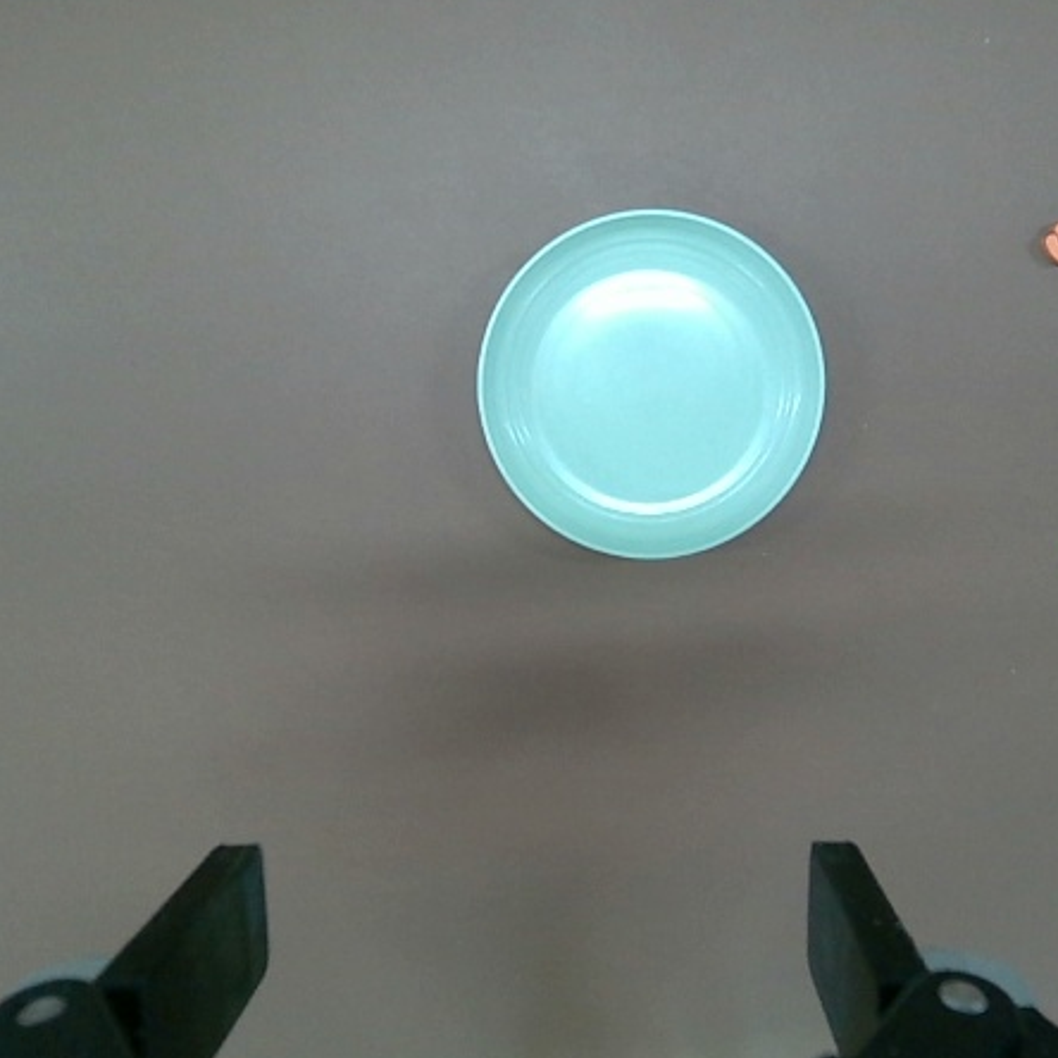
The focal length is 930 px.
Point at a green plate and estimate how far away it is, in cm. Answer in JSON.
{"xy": [651, 358], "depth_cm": 54.0}
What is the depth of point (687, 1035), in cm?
62.2
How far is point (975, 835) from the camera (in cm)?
60.0
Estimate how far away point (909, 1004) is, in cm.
10.6
